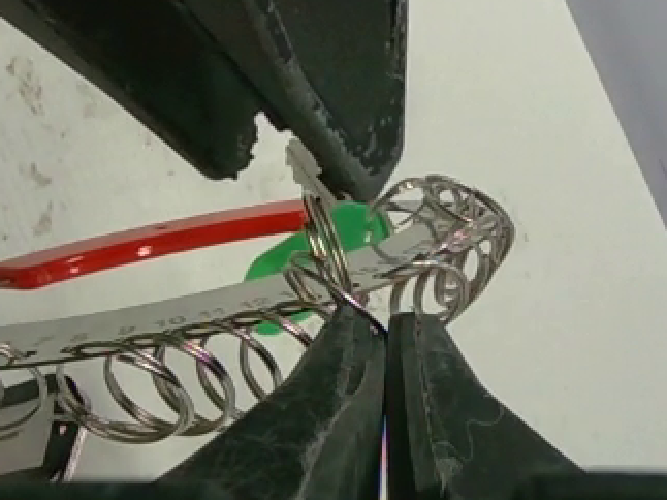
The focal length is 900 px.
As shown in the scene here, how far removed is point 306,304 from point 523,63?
1.532ft

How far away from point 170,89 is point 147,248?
0.234 ft

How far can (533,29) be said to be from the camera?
0.619m

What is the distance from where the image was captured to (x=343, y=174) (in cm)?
13.5

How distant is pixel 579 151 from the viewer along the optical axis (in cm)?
61.0

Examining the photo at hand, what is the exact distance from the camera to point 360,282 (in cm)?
15.8

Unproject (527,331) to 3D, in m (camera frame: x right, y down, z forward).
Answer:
(0.108, 0.045, 0.490)

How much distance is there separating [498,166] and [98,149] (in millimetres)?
268

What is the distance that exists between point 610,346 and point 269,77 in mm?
474

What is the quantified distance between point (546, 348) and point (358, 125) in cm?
39.0

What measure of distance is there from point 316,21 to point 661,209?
2.016 feet

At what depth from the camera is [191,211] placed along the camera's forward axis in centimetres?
35.2

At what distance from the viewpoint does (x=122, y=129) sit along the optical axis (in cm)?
34.0

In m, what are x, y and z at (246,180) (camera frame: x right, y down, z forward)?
(-0.035, -0.029, 0.377)

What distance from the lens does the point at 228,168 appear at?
169 millimetres

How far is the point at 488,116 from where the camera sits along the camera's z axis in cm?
53.6

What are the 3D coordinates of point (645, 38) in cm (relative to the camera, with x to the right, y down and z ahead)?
(24.7, -16.7, 68.6)

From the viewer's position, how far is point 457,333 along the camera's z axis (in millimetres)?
445
